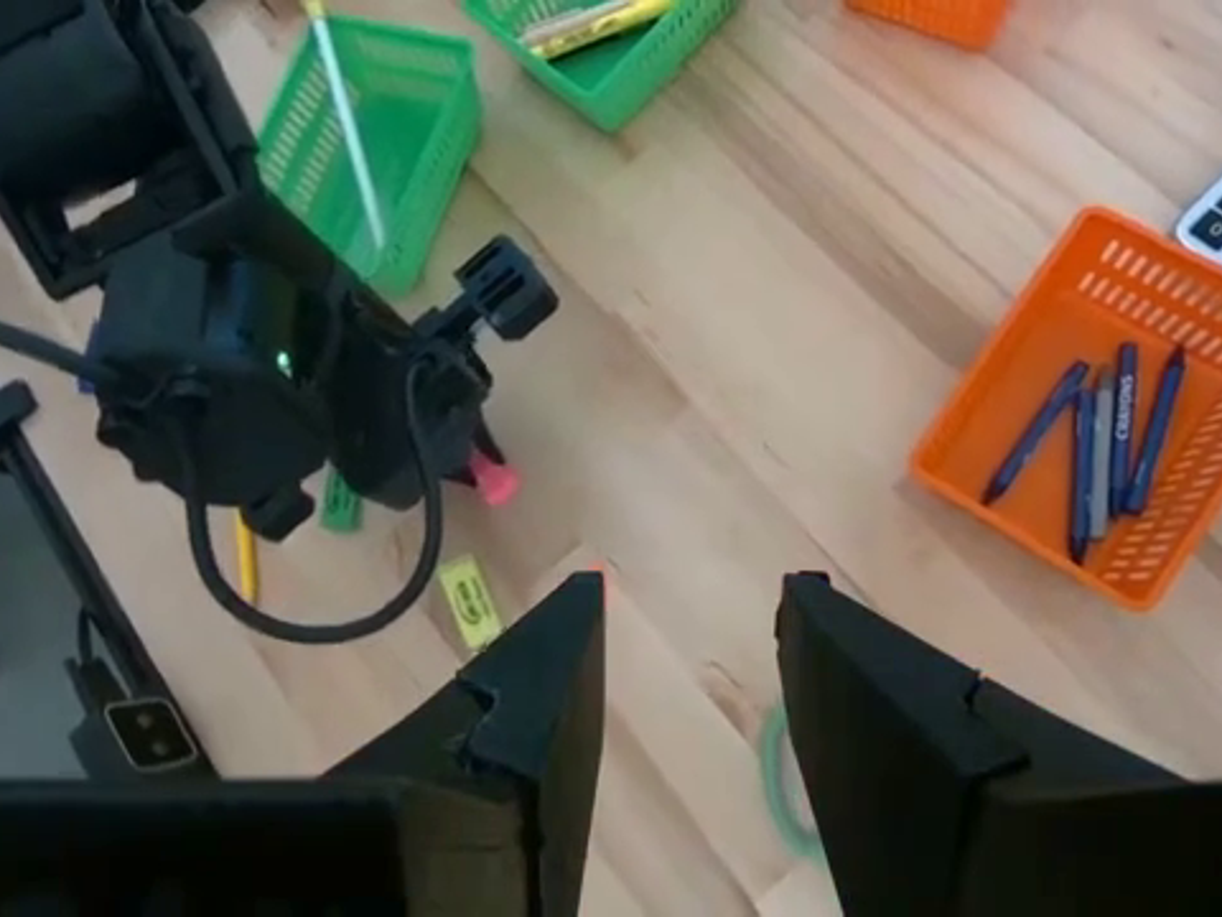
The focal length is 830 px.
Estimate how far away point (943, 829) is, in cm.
6.5
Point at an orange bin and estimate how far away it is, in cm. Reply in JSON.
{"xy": [1123, 289], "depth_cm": 39.9}
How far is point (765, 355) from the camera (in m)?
0.449
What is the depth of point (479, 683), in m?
0.073
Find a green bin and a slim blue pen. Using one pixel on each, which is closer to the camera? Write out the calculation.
Green bin: at (406, 64), depth ≈ 49.8 cm
Slim blue pen: at (1073, 378), depth ≈ 40.6 cm
Depths: 40.6 < 49.8
Closer to the camera: slim blue pen
